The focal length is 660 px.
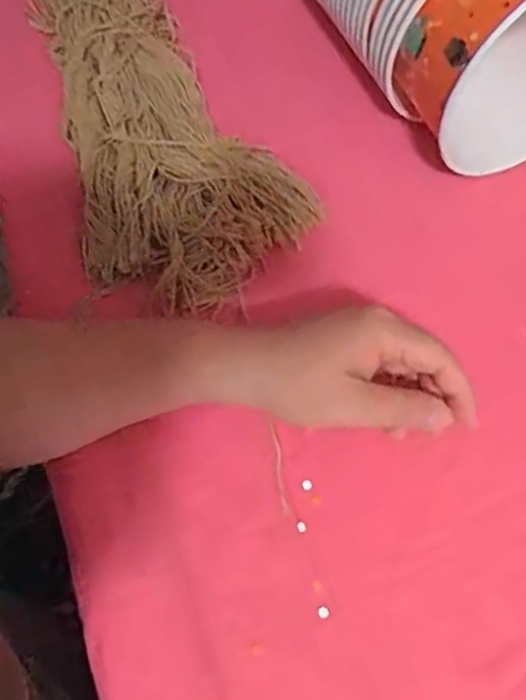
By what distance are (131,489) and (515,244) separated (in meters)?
0.305

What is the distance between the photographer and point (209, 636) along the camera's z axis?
34.8 cm

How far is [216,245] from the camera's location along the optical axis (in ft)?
1.289

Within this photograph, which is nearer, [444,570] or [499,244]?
[444,570]

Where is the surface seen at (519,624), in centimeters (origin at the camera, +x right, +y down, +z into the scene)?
(13.1, 13.9, 35.8)

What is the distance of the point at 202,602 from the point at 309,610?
5.5 centimetres

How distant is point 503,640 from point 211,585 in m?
0.151

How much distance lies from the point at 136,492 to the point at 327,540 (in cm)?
10.6

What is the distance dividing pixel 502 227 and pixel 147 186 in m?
0.249

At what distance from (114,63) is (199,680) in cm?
38.9

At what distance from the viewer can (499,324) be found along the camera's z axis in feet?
1.440

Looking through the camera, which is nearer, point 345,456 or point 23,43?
point 345,456

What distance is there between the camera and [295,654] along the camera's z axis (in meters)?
0.346

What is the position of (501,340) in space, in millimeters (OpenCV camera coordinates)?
(156, -7, 436)

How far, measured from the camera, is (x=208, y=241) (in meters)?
0.392

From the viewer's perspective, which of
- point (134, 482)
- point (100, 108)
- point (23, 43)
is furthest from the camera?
point (23, 43)

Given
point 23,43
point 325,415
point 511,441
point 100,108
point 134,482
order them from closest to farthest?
point 325,415
point 134,482
point 511,441
point 100,108
point 23,43

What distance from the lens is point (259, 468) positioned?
37.5cm

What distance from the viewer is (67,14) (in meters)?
0.480

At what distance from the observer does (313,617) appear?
0.353 metres

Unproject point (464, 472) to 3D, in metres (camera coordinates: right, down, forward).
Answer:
(0.116, 0.069, 0.392)

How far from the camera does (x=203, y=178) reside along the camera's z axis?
1.338 feet

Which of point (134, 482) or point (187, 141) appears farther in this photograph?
point (187, 141)
